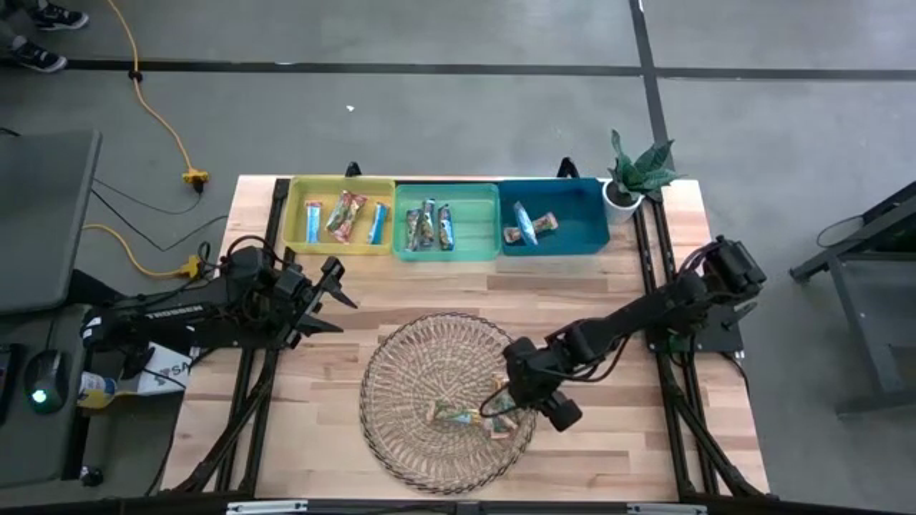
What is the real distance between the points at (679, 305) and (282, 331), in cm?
64.7
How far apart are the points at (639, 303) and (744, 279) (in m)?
0.151
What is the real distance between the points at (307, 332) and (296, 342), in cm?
3.1
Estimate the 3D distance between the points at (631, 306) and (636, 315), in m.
0.015
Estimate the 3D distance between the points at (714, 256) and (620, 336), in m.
0.188
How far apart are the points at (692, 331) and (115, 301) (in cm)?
108.7
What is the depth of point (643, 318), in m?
0.698
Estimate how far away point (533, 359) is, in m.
0.744
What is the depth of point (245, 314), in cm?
89.7
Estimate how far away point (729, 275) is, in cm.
68.0
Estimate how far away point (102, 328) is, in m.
0.826
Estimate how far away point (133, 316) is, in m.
0.808
